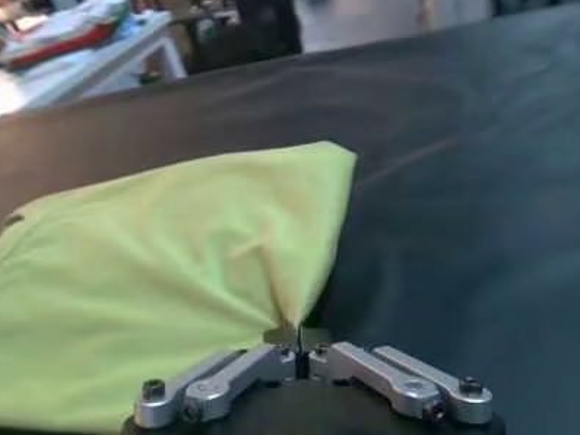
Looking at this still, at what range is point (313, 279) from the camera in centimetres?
25.6

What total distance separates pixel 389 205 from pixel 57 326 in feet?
0.664

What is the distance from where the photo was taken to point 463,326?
0.681 ft

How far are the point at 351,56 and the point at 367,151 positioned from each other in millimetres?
190

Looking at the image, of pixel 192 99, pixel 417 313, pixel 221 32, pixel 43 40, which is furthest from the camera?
pixel 221 32

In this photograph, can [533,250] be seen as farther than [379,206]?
No

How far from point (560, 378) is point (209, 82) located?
49.2cm

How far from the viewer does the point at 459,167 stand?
298mm

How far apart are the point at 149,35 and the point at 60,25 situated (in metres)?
0.196

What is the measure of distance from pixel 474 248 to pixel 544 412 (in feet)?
0.289

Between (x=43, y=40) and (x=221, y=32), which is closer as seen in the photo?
(x=43, y=40)

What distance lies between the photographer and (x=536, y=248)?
0.229m

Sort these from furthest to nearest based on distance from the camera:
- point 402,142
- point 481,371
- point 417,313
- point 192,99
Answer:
point 192,99 → point 402,142 → point 417,313 → point 481,371

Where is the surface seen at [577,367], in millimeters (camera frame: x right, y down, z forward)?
(106, 55, 180)

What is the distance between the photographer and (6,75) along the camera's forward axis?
111.4 cm

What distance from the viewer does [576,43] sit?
0.373 m

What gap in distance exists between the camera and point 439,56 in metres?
0.429

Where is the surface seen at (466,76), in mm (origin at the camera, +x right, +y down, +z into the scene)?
(139, -111, 385)

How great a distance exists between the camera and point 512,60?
1.253ft

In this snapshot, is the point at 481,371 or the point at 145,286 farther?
the point at 145,286

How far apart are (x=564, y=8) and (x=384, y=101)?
18.9cm

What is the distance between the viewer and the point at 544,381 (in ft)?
0.588

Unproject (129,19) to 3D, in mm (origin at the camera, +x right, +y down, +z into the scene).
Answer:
(-365, -448, 1077)
